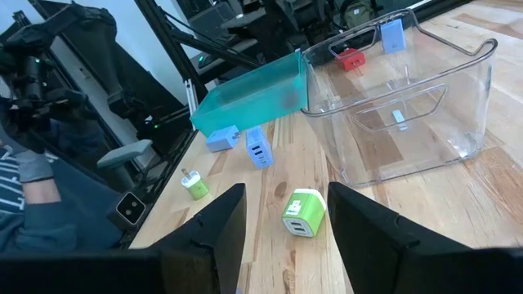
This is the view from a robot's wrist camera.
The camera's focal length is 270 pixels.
The physical width of the green-and-white cube at 304,212 comes out to 4 cm.
Seen from the camera, the green-and-white cube at 304,212 lies at a depth of 26 cm.
